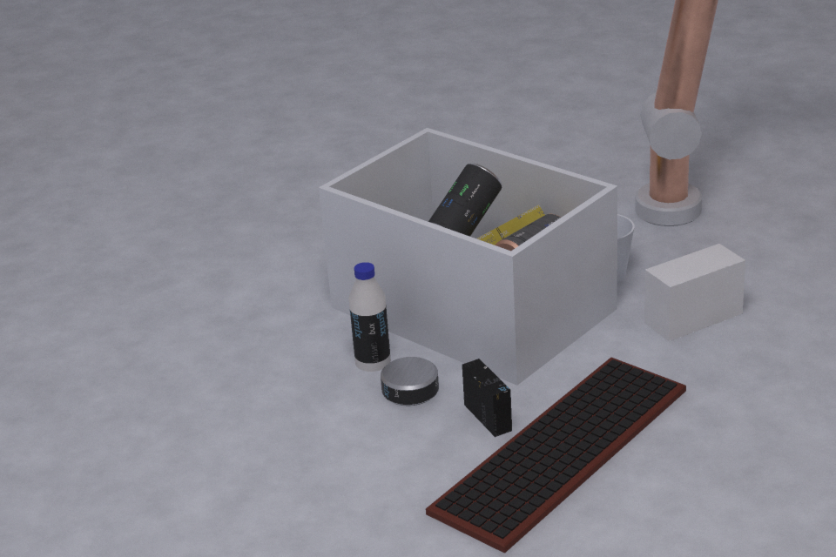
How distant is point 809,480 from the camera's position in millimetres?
1980

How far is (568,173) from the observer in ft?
7.577

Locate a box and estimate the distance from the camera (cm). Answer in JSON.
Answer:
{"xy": [487, 397], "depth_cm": 208.8}

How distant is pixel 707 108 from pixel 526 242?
1011 millimetres

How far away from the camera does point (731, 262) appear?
89.99 inches

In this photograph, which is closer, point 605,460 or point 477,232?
point 605,460

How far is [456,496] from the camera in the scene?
1972mm

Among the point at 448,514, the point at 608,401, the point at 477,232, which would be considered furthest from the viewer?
the point at 477,232

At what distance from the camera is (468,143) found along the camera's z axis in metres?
2.425

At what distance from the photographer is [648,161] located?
2.816 m

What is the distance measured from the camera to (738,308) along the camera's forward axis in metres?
2.329

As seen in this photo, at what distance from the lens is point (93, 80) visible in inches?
131.22

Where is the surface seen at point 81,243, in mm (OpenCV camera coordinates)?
(-603, -63, 2679)

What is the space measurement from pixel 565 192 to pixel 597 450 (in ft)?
1.533

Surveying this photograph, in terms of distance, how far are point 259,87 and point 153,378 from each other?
3.633 ft

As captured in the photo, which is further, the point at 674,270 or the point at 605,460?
the point at 674,270

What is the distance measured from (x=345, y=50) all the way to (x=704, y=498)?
1.725 metres

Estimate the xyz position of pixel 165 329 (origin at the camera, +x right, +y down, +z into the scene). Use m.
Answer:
(-0.406, 0.082, 2.409)
